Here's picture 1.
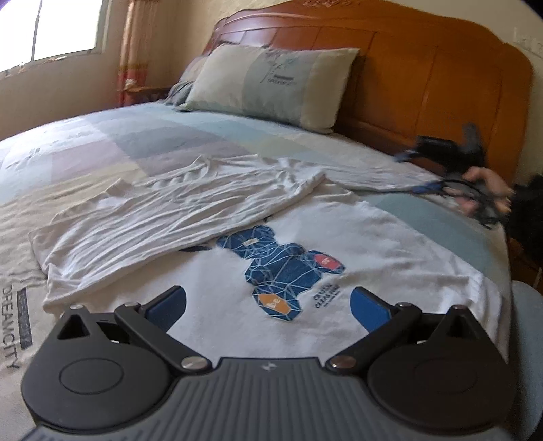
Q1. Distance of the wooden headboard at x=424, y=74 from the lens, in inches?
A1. approximately 25.1in

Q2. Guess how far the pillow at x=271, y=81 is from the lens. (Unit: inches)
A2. approximately 31.7in

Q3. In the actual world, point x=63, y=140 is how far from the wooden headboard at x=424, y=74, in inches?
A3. approximately 47.7in

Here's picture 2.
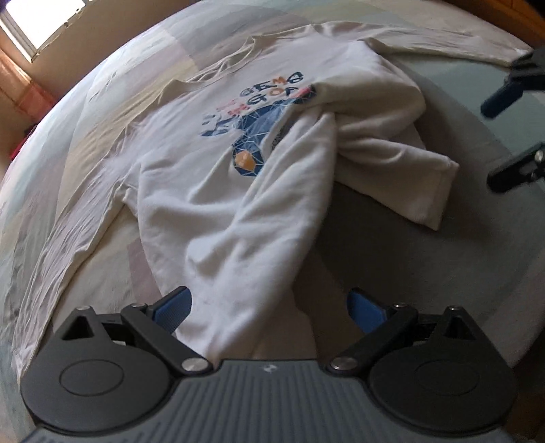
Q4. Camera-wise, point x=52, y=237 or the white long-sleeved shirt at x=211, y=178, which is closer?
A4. the white long-sleeved shirt at x=211, y=178

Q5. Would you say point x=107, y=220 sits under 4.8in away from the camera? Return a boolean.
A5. false

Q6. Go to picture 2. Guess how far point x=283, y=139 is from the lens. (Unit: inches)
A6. approximately 7.4in

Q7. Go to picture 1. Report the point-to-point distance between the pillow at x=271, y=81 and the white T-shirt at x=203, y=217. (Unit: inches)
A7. approximately 28.6in

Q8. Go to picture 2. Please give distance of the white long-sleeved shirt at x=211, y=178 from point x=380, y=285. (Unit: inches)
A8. approximately 7.2in

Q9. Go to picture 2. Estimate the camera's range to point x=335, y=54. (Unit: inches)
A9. approximately 11.3in

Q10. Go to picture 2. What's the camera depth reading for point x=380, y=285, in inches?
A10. approximately 6.6in

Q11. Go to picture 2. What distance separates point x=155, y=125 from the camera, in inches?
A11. approximately 13.3in

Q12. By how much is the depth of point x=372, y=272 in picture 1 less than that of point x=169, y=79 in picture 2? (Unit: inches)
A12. 5.7in

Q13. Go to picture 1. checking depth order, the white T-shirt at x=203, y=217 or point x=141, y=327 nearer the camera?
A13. point x=141, y=327

